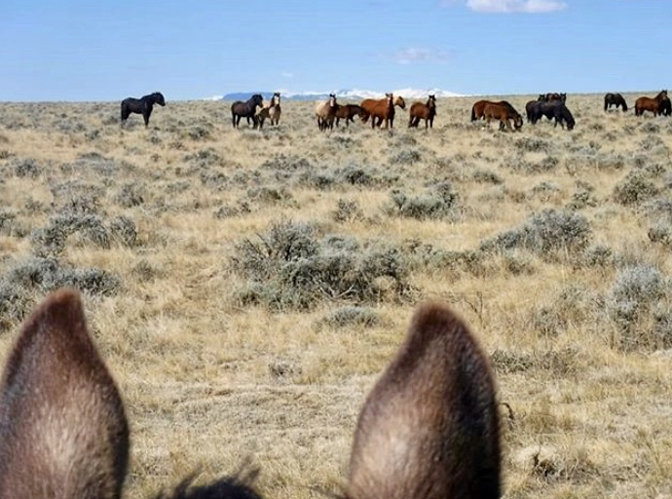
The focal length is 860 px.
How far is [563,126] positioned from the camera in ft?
125

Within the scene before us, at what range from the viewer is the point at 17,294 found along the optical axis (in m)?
9.31

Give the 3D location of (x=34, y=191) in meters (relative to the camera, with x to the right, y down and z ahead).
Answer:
(-6.54, -1.26, 18.83)

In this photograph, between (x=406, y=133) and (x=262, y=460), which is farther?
(x=406, y=133)

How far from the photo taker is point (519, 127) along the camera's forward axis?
1429 inches

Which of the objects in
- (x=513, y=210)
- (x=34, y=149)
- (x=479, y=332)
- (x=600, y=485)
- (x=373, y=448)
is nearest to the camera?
(x=373, y=448)

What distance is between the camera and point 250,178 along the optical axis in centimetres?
2060

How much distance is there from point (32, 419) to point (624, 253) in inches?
404

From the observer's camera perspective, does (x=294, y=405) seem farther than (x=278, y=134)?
No

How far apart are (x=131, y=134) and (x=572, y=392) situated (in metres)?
33.0

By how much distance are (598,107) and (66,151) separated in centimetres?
4106

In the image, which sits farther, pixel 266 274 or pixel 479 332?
pixel 266 274

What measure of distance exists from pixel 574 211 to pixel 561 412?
26.1 feet

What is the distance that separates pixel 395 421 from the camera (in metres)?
1.28

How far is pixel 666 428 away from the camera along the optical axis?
5.99 metres

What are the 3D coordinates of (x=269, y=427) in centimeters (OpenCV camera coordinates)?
(-49, 131, 636)

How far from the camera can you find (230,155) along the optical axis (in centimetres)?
2807

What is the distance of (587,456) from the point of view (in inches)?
220

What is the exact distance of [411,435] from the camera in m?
1.26

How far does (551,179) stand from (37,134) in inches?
925

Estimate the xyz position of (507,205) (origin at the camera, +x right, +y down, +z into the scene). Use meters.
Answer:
(3.10, -0.80, 15.50)

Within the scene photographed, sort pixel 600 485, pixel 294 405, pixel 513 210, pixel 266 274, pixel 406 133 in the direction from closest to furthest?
pixel 600 485, pixel 294 405, pixel 266 274, pixel 513 210, pixel 406 133

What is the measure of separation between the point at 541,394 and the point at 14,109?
65.3 metres
